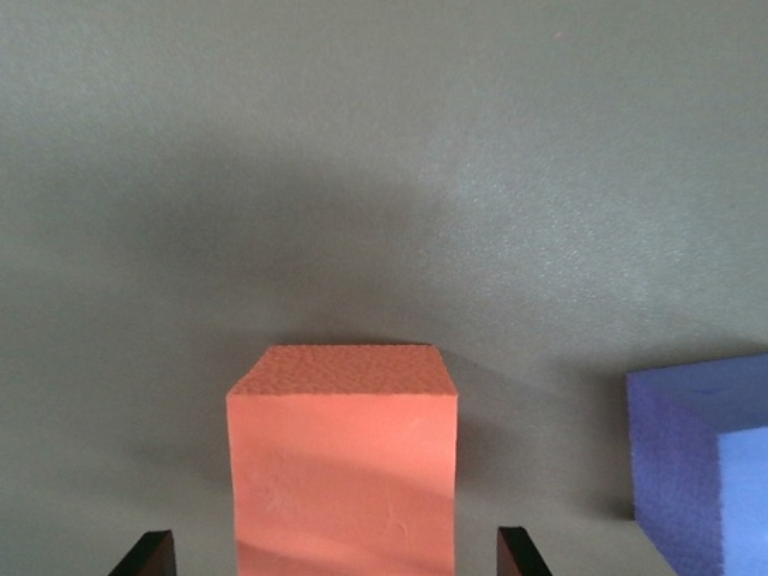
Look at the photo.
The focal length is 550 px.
Input: How much up-down offset separates the orange block seen at 343,480 from the TCP's approach line in the tool frame (cm)?
Output: 2.8 centimeters up
Input: Please report the distance between the lens and the orange block seen at 343,480. Answer in cm.
Output: approximately 13.4 centimeters
Input: Lateral shift needed to align the end effector with the orange block seen at 343,480 (cm)?
Output: 0.3 centimeters to the right
